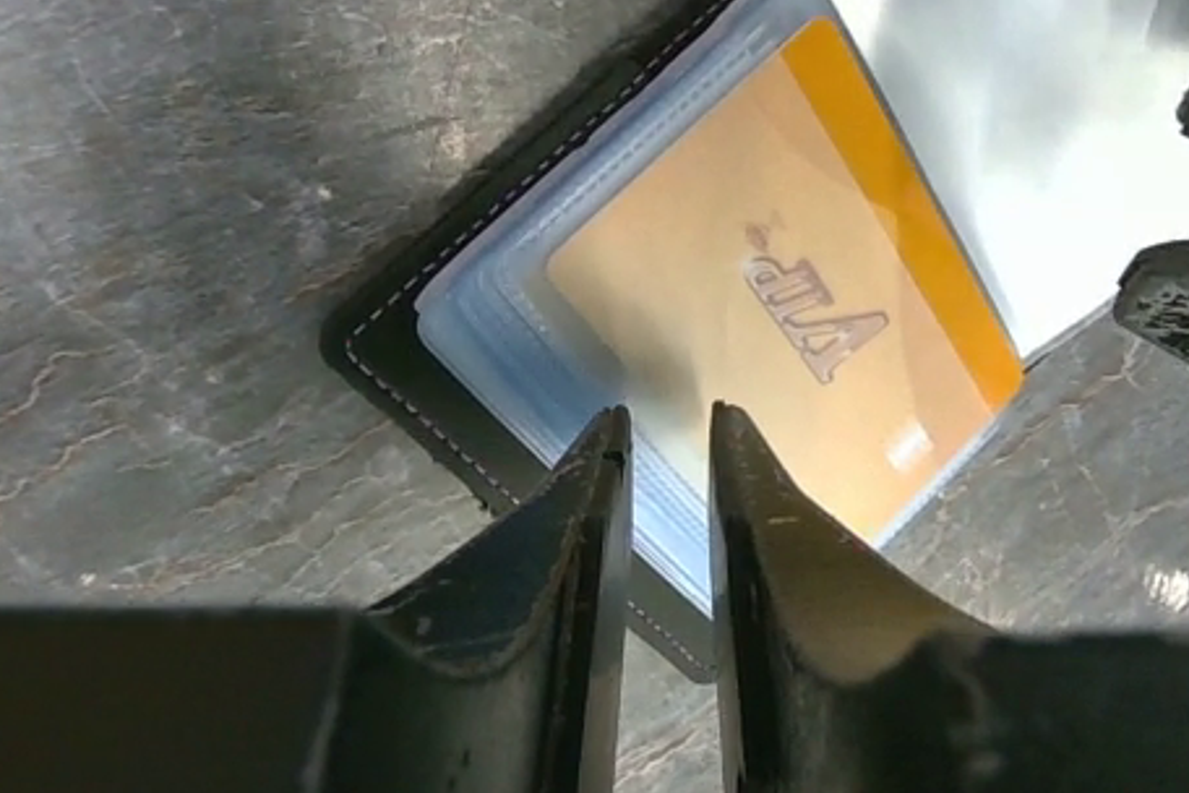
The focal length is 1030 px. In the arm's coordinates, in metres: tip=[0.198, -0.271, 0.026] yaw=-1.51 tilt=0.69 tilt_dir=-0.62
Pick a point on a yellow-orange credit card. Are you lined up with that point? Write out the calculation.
Yellow-orange credit card: at (744, 316)
Going straight down, the gripper lands at: (645, 421)
Gap right in the picture ≈ 0.016 m
Gap up in the picture ≈ 0.015 m
Picture right, in the arm's axes = (cos(yaw), sin(yaw)) = (cos(-1.51), sin(-1.51)) = (0.061, -0.998)
Picture up, in the arm's axes = (-sin(yaw), cos(yaw)) = (0.998, 0.061)
Move = gap right × picture right + gap up × picture up = 0.016 × (0.061, -0.998) + 0.015 × (0.998, 0.061) = (0.016, -0.015) m
New position = tip + move = (0.198, -0.271) + (0.016, -0.015) = (0.214, -0.286) m
Length of the move = √(0.016² + (-0.015)²) = 0.022 m
Lined up (within 0.02 m)? 0.022 ≥ 0.02, so no
